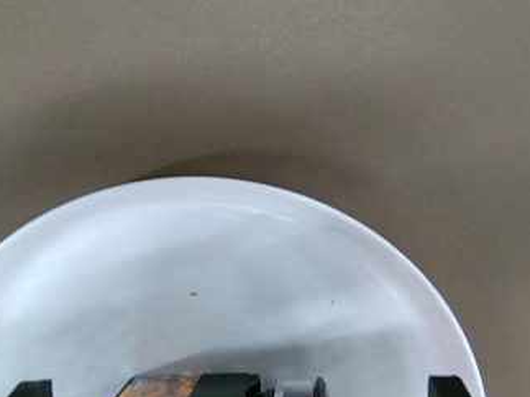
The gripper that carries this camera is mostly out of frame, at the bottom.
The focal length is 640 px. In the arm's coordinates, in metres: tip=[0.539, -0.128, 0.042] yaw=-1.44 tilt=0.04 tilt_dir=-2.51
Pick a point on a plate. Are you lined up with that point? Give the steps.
Plate: at (171, 274)
Going straight down, the gripper lands at: (245, 314)
Error right in the picture ≈ -0.023 m
Error up in the picture ≈ 0.015 m
Picture right, in the arm's axes = (cos(yaw), sin(yaw)) = (cos(-1.44), sin(-1.44)) = (0.130, -0.991)
Picture up, in the arm's axes = (-sin(yaw), cos(yaw)) = (0.991, 0.130)
Move = error right * picture right + error up * picture up = -0.023 * (0.130, -0.991) + 0.015 * (0.991, 0.130) = (0.012, 0.025) m
Target = tip + move = (0.539, -0.128) + (0.012, 0.025) = (0.551, -0.103) m
Distance to move = sqrt(0.012^2 + 0.025^2) = 0.028 m
Lined up (within 0.02 m)? 0.028 >= 0.02, so no
